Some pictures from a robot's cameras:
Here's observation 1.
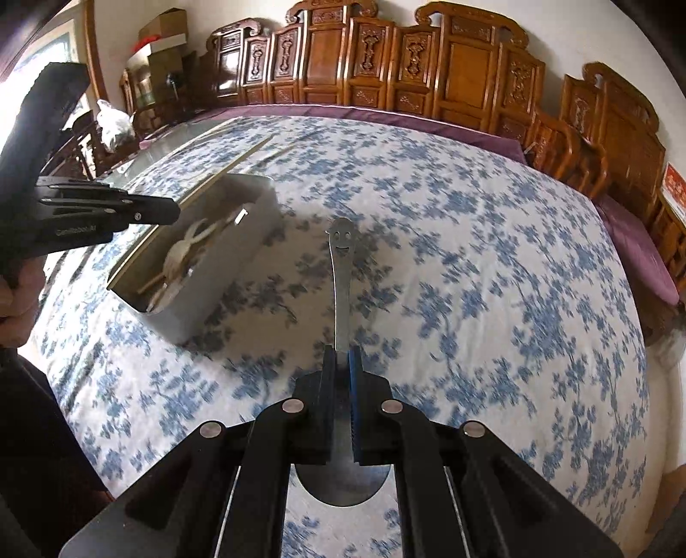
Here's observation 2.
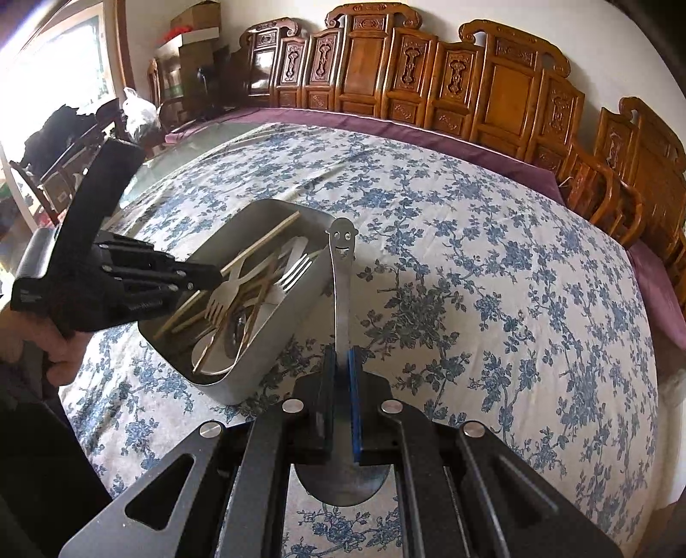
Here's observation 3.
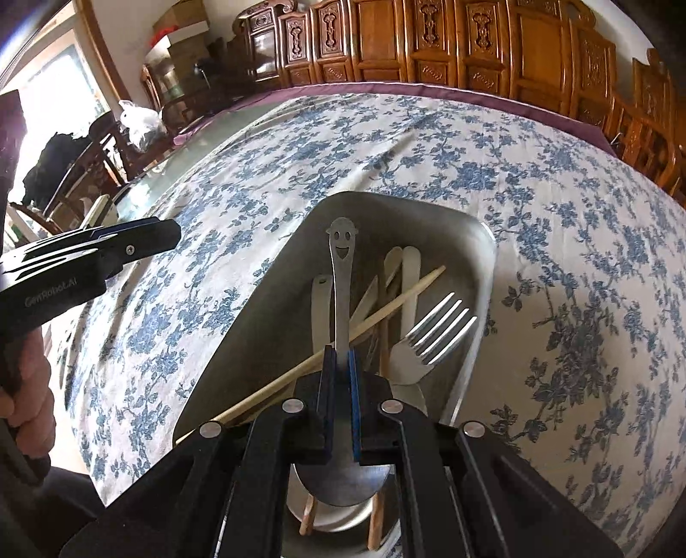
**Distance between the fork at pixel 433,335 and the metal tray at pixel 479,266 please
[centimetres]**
~5.6 centimetres

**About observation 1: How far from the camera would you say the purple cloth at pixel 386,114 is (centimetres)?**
~94.0 centimetres

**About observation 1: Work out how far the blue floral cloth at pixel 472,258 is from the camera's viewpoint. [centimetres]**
~26.9 centimetres

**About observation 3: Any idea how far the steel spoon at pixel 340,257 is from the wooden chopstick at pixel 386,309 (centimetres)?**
~4.3 centimetres

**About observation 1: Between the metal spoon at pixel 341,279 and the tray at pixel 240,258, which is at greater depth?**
the tray

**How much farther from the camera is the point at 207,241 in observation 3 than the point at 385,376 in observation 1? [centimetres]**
7.4 centimetres

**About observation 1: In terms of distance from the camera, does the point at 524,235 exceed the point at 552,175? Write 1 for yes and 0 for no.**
0

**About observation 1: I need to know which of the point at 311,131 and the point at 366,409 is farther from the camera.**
the point at 311,131

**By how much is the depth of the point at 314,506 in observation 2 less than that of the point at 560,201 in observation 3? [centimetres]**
5.9 centimetres

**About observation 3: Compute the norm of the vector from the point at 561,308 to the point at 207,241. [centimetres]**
~34.9 centimetres

